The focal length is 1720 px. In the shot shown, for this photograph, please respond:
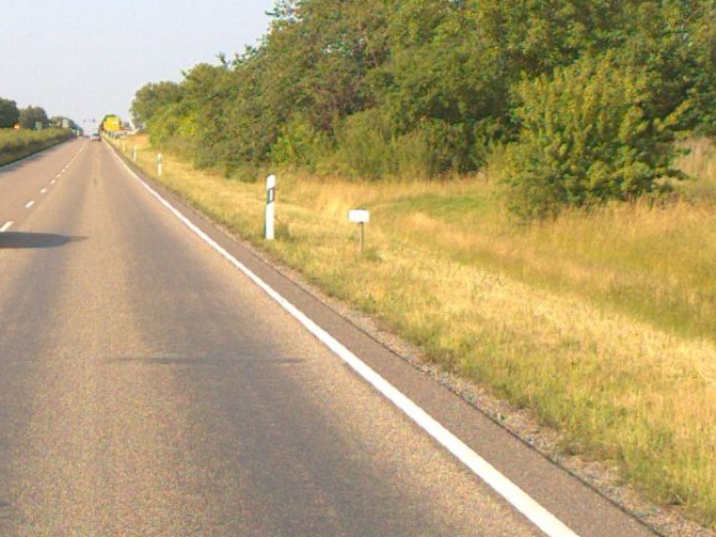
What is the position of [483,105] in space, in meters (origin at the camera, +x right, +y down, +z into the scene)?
(4.98, -6.22, 69.86)

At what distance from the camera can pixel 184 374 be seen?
11.7 meters

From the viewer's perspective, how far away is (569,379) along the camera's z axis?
11.9 m

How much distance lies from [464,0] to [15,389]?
60.2 m

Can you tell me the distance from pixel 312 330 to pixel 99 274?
6.24 meters

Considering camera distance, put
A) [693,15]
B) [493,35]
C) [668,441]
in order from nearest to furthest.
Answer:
1. [668,441]
2. [693,15]
3. [493,35]

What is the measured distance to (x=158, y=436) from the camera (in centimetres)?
918

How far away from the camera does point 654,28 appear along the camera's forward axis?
71.8 meters

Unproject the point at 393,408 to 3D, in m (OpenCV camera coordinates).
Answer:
(0.20, 0.79, 10.44)

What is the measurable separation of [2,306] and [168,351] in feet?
12.3

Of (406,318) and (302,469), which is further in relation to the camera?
(406,318)

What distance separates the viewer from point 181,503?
7.57 metres

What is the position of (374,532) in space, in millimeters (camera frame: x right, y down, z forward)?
(54, 970, 6825)

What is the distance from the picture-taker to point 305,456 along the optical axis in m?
8.84

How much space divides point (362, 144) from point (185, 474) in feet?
188

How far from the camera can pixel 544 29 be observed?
6977 centimetres

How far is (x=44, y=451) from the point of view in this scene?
342 inches

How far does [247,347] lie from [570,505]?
5850mm

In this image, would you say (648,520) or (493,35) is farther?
(493,35)

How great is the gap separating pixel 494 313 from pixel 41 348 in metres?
5.13

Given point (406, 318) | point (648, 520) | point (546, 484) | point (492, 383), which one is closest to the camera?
point (648, 520)

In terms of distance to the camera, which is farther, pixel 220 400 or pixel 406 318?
pixel 406 318

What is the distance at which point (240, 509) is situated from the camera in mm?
7382
